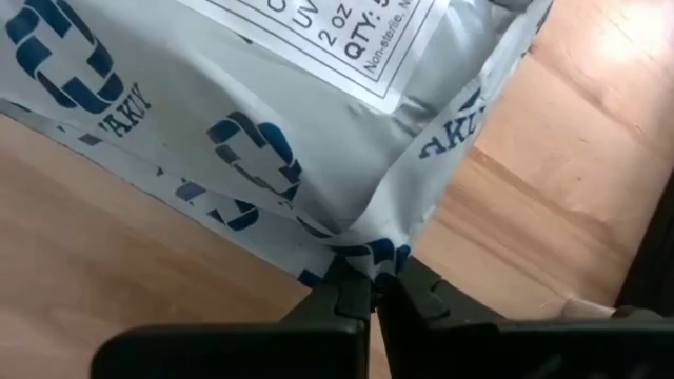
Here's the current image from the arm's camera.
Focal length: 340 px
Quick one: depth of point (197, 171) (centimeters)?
Around 9.1 centimeters.
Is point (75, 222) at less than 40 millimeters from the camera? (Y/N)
N
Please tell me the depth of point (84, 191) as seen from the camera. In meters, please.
Point (84, 191) sits about 0.096 meters away.
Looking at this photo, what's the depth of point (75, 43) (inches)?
Maybe 3.1 inches.
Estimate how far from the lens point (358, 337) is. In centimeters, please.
Approximately 3.5 centimeters.
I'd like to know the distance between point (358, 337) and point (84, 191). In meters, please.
Around 0.098 meters.
